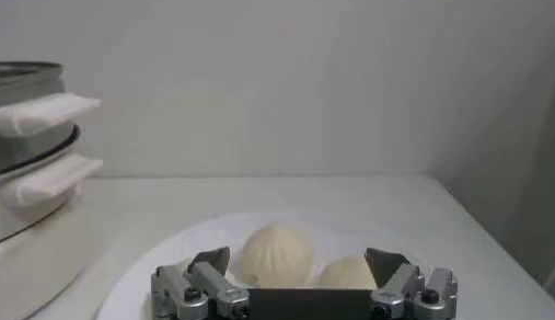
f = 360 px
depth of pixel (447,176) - 68.8 centimetres
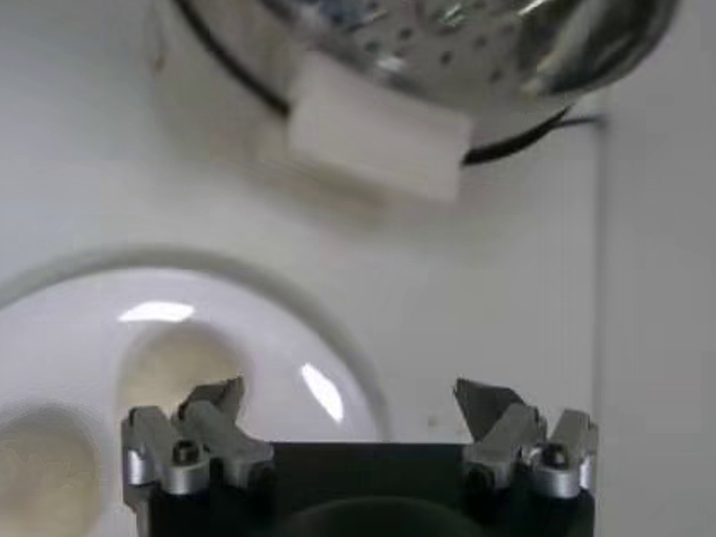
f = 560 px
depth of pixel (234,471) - 14.5 centimetres
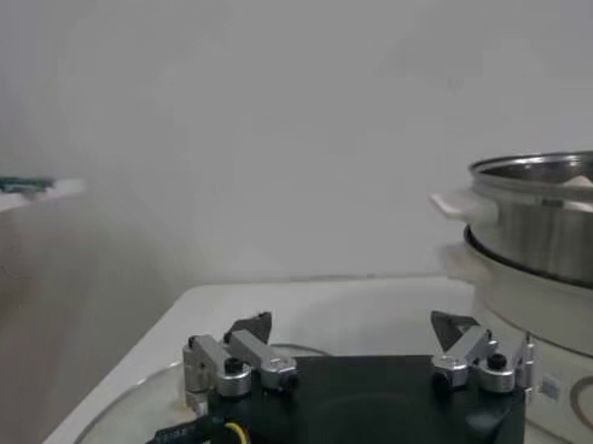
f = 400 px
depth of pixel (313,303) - 61.7 centimetres
